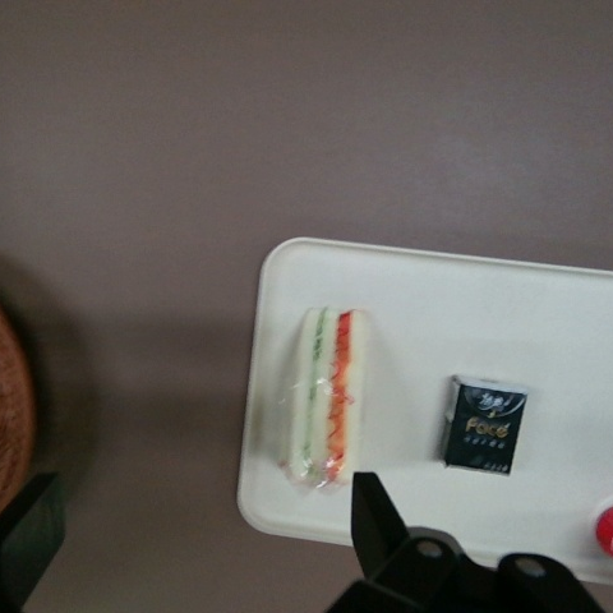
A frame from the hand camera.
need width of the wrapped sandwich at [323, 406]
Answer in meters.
0.058 m.

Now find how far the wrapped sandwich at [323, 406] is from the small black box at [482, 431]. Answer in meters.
0.128 m.

